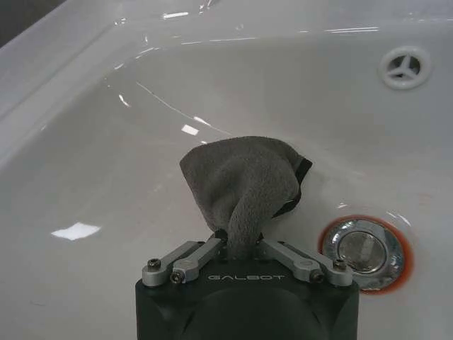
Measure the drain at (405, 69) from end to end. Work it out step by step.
Real span ≈ 2.7 cm
Edge pixels: (400, 48), (410, 87)
Span in pixels = √((410 - 400)² + (87 - 48)²) = 40 px
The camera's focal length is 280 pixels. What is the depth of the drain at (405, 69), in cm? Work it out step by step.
Depth = focal length · real span / span in pixels = 280 · 2.7 / 40 = 18.9 cm
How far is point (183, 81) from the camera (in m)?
0.28
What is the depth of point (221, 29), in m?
0.25
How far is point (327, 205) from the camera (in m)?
0.24
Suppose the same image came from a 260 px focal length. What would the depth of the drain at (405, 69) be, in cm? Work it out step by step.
Depth = focal length · real span / span in pixels = 260 · 2.7 / 40 = 17.6 cm
